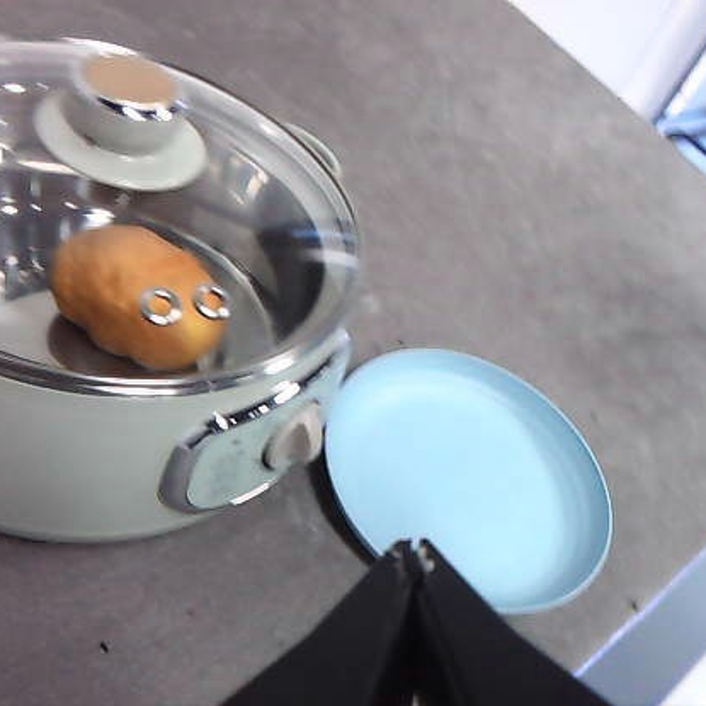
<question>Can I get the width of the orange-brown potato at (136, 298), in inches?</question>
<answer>Best guess: 2.5 inches.</answer>
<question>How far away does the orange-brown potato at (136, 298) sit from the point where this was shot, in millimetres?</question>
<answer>Roughly 373 millimetres.</answer>
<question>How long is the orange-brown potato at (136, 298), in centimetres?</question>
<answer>Roughly 9.5 centimetres.</answer>
